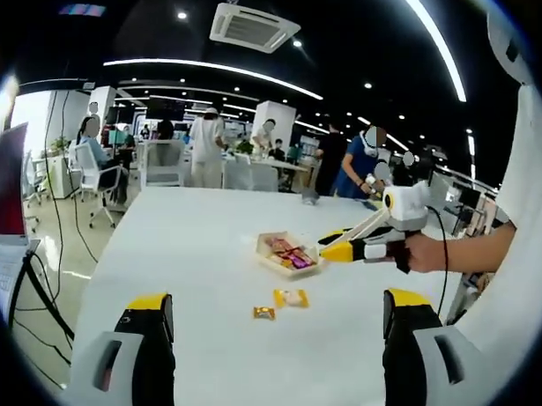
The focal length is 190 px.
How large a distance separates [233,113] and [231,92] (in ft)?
3.21

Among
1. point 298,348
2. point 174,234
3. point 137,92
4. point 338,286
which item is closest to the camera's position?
point 298,348

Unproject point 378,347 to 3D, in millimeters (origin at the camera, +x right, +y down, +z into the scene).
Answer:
(217, 291, 244)

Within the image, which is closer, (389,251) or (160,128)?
(389,251)

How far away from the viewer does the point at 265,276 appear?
1.457 feet

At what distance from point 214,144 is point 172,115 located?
0.92 m

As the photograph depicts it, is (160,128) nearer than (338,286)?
No

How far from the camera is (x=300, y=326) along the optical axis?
0.31 metres

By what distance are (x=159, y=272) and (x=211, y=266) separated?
138 mm

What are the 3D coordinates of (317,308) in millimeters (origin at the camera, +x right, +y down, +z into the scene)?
(103, 234, 358)

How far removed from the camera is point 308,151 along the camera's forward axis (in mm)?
5546

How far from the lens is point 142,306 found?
68 millimetres

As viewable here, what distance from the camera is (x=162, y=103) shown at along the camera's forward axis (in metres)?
2.07

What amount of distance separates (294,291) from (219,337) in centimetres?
21.2

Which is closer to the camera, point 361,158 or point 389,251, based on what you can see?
point 389,251

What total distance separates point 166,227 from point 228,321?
408 mm

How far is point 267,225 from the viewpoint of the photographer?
0.74 metres

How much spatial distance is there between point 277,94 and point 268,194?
5.14m

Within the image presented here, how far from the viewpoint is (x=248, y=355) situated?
0.23 metres

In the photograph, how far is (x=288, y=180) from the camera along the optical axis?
14.919 ft

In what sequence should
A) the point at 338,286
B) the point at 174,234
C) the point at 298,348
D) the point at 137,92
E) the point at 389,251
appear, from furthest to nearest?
the point at 137,92 → the point at 174,234 → the point at 338,286 → the point at 298,348 → the point at 389,251

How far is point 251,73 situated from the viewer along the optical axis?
10.846ft

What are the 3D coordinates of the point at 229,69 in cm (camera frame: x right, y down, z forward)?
(-87.6, -280.4, 310.9)
